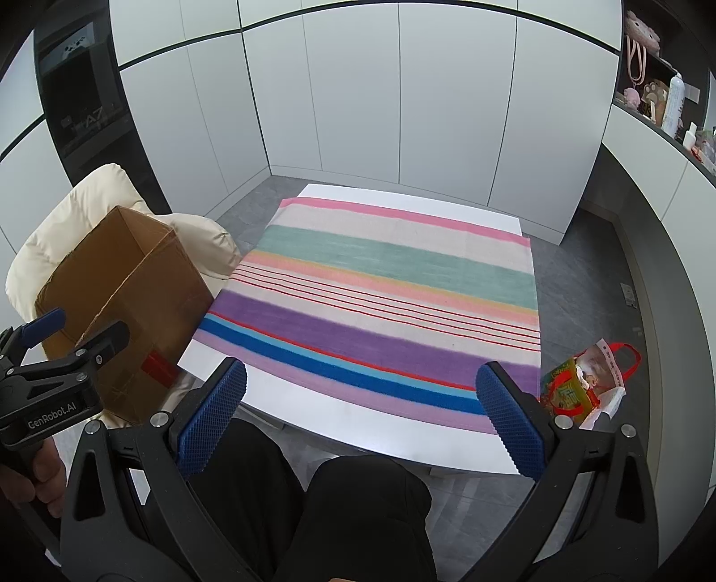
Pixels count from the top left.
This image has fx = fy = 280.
> Where in the image do you see the white table, and how far from the camera (in inches)?
<358, 443>, 11.8 inches
> Locate a striped cloth and estimate the distance from the camera (inches).
<394, 296>, 17.4 inches
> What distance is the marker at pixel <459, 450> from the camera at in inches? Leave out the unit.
Not in frame.
